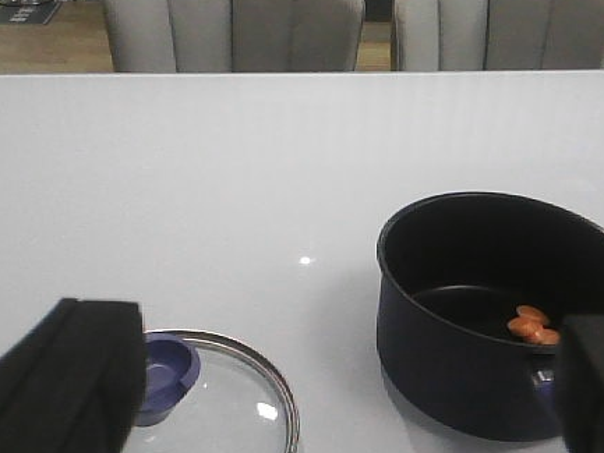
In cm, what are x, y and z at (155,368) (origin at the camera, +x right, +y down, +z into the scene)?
(-8.3, 8.1, 40.4)

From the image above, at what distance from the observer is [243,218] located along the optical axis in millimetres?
628

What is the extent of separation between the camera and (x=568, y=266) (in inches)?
18.72

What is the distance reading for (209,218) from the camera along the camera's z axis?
62.7 cm

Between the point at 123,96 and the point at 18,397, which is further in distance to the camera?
the point at 123,96

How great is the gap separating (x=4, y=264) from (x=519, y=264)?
1.312ft

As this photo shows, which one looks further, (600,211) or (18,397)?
(600,211)

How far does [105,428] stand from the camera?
91 millimetres

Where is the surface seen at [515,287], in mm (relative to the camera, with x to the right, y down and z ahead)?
(164, 47, 518)

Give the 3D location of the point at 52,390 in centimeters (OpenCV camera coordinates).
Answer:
(-3.0, 2.0, 8.6)

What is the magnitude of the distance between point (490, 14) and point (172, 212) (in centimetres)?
99.9

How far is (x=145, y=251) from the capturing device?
1.908 feet

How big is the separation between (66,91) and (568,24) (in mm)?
983

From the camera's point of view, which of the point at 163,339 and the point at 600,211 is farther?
the point at 600,211

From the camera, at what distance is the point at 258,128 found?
785 millimetres

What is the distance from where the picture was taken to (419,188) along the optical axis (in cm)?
68.0

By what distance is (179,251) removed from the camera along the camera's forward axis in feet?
1.910

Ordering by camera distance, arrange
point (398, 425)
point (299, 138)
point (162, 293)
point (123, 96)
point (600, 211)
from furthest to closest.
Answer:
point (123, 96) > point (299, 138) > point (600, 211) > point (162, 293) > point (398, 425)

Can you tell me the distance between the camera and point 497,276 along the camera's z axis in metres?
0.524

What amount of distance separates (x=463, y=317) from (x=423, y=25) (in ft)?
3.030

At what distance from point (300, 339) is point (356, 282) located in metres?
0.079

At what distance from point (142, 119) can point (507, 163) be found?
0.414 metres

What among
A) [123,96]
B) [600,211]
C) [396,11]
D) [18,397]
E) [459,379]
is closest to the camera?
[18,397]
